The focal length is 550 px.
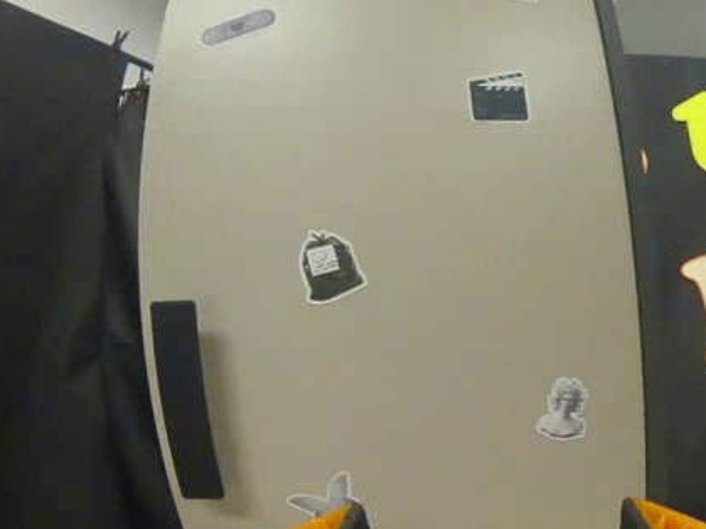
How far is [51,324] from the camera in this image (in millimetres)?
1049

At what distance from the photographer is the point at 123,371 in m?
1.107

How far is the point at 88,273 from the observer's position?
45.97 inches

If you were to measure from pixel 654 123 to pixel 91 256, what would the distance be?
1367 millimetres

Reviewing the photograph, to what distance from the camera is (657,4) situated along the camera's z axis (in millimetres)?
2566

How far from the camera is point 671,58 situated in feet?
3.895

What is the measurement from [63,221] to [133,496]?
690mm

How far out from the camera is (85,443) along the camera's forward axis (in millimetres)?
1002

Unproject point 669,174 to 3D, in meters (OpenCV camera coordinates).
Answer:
(0.700, -0.243, 1.081)

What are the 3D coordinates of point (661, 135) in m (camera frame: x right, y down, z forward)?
(0.703, -0.359, 1.115)

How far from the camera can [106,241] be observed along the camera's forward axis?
4.031ft

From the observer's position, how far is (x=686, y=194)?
105.5cm

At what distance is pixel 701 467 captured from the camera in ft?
2.832

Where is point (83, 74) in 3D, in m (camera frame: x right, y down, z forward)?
(-0.768, -0.568, 1.290)
